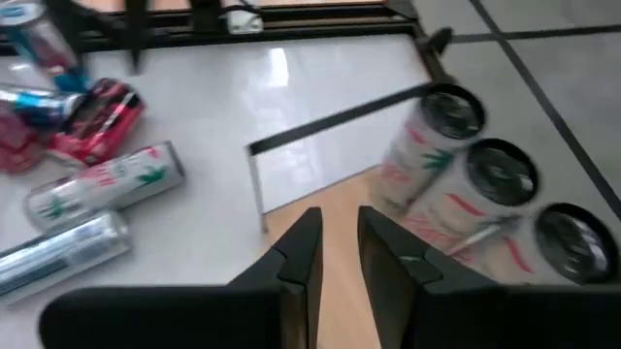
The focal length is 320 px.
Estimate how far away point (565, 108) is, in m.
1.675
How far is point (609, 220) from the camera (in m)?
1.369
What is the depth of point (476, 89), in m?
1.694
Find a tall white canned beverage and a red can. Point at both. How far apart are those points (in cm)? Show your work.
Tall white canned beverage: pixel (444, 124), depth ≈ 23.7 cm
Red can: pixel (95, 130), depth ≈ 37.4 cm
Difference across the image ≈ 35.7 cm
Depth difference = 37.4 − 23.7 = 13.7 cm
Total distance = √(difference across the image² + depth difference²) = √(35.7² + 13.7²) = 38.2 cm
